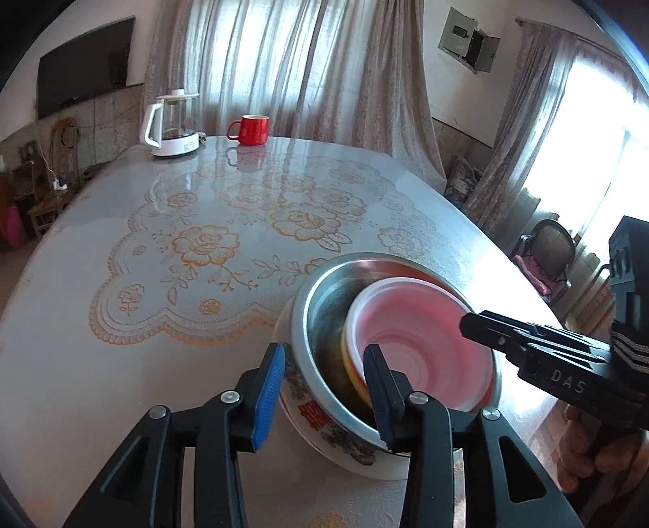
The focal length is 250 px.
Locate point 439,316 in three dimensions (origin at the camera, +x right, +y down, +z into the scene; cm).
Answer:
(10.6, 2.9, 20.4)

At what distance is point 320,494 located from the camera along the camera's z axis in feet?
0.431

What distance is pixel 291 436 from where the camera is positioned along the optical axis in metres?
0.161

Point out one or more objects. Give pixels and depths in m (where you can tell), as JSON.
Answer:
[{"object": "table", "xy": [122, 365], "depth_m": 0.158}, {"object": "glass kettle", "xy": [172, 122]}, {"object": "red mug", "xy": [251, 128], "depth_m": 0.580}, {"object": "dark TV", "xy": [83, 65]}, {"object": "white flowered bowl", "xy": [324, 430], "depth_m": 0.133}]

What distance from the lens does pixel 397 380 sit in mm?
86

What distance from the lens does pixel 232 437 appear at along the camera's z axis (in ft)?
0.201

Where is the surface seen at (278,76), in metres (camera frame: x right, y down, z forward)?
(-0.298, -1.419, 1.255)

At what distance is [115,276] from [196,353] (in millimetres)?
152

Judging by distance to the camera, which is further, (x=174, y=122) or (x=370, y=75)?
(x=370, y=75)

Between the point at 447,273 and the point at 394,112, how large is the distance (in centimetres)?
164.2

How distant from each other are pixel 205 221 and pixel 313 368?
0.278 meters

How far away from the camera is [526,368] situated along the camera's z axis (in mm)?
100

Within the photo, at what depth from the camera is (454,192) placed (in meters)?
2.190

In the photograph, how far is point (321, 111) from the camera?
4.946ft

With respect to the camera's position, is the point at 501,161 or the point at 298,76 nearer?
the point at 298,76

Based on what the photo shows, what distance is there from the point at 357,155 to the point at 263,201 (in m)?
0.510

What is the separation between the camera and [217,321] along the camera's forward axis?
0.717 ft
